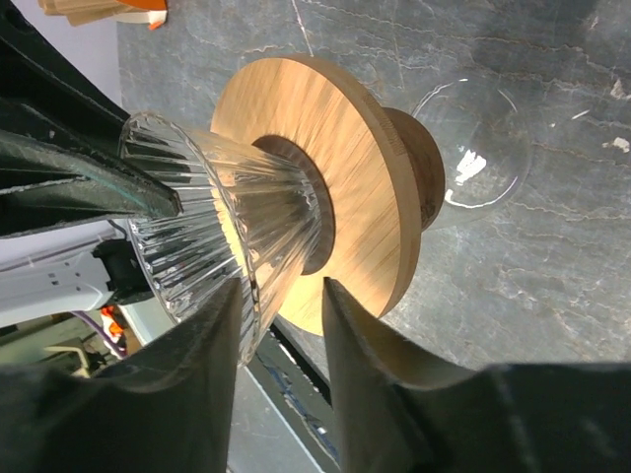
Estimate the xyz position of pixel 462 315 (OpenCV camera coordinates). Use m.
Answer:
(0.106, 0.057, 0.313)

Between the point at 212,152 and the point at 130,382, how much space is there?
85mm

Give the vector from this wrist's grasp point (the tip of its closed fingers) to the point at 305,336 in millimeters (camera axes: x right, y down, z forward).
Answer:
(0, 95, 330)

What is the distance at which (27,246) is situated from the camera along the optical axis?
792 millimetres

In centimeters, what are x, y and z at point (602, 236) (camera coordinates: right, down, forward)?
(15.0, 0.0, 23.1)

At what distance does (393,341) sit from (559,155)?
0.193 metres

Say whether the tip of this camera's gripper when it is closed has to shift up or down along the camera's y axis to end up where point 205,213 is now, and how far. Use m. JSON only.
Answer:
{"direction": "up", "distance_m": 0.028}

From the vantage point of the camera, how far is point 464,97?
259 millimetres

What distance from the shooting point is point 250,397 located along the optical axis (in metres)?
0.648

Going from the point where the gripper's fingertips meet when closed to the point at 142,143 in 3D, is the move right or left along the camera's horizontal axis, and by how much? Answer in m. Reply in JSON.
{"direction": "left", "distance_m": 0.057}

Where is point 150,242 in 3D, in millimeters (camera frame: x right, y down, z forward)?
(-75, 3, 187)

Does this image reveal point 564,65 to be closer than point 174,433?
No

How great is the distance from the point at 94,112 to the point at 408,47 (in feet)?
0.657

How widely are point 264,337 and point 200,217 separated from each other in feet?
1.266

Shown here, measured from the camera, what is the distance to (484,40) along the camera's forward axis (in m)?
0.241

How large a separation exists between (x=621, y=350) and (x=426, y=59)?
0.201 meters

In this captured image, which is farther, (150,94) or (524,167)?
(150,94)

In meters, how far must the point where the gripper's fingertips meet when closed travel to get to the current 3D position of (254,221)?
0.031

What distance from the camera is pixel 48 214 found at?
165mm

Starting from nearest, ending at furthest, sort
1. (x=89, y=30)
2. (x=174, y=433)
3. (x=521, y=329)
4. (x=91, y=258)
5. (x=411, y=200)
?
(x=174, y=433) < (x=411, y=200) < (x=521, y=329) < (x=91, y=258) < (x=89, y=30)

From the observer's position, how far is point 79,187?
0.508 ft

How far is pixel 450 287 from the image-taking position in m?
0.313

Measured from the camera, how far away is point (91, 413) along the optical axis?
4.2 centimetres

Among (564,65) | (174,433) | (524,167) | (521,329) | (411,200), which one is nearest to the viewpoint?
(174,433)

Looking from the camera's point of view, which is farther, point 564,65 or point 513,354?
point 513,354

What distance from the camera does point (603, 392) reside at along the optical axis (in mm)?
34

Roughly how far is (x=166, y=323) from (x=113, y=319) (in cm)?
243.1
